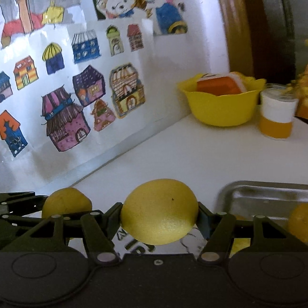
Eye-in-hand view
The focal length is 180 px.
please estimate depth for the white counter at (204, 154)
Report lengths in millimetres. 333 millimetres
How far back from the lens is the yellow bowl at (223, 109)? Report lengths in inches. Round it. 13 inches
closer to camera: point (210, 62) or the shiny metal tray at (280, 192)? the shiny metal tray at (280, 192)
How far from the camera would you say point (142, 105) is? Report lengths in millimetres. 380 millimetres
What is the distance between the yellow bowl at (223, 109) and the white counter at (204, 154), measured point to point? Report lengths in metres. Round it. 0.10 metres
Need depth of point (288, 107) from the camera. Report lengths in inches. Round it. 10 inches
